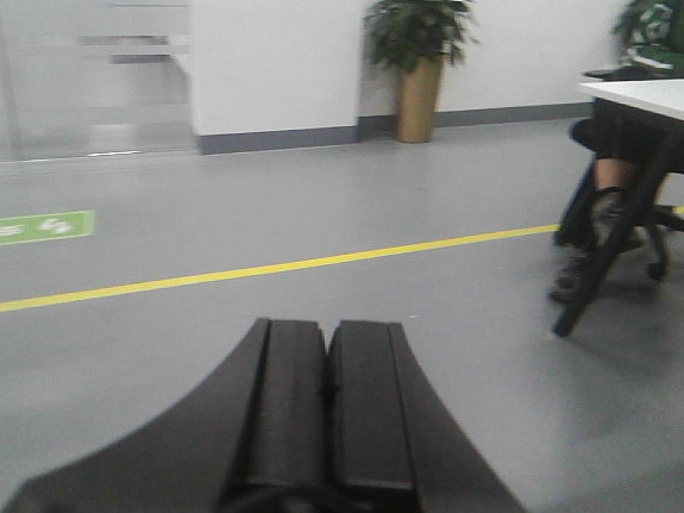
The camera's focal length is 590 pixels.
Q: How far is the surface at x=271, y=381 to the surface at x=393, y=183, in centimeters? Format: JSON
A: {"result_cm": 300.2}
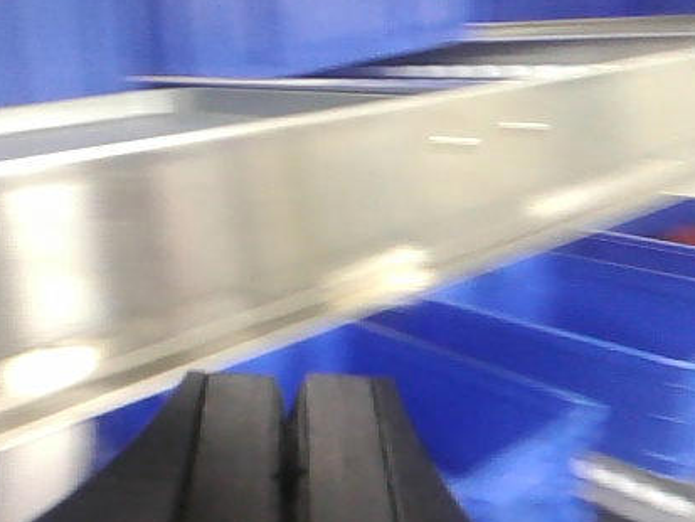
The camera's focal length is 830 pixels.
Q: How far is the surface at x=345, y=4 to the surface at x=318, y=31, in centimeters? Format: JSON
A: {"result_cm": 4.0}
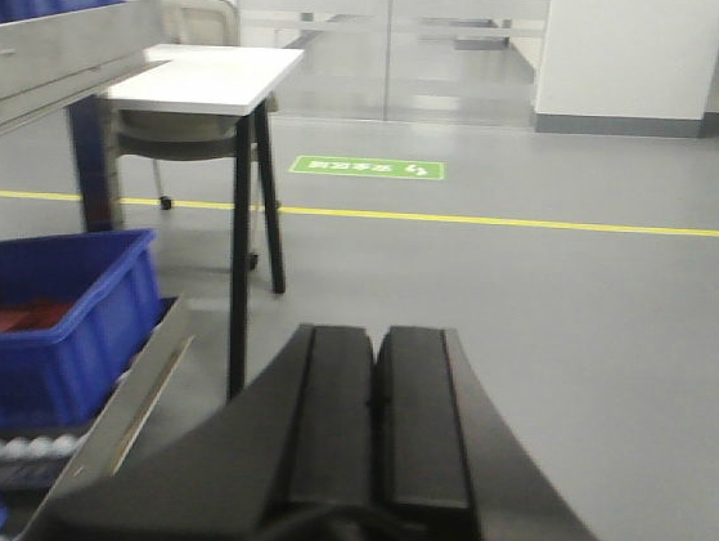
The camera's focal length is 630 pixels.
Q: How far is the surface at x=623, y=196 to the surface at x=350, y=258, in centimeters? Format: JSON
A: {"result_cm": 148.2}
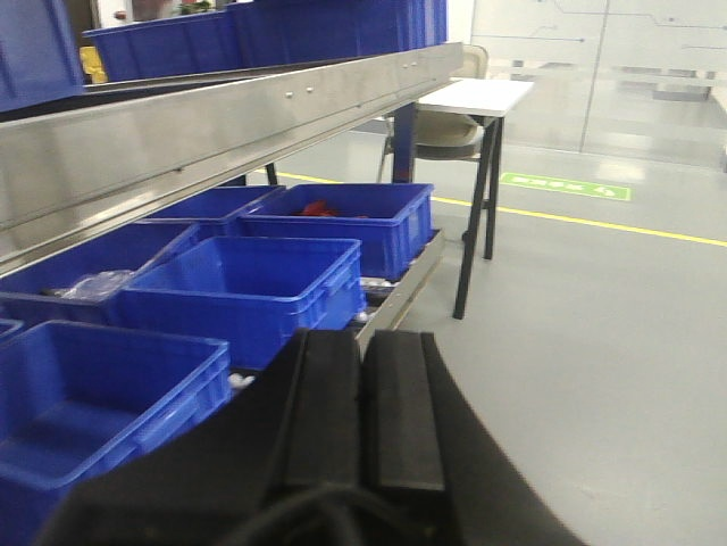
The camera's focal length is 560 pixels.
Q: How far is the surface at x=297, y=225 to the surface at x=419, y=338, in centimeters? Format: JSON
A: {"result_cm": 139.3}
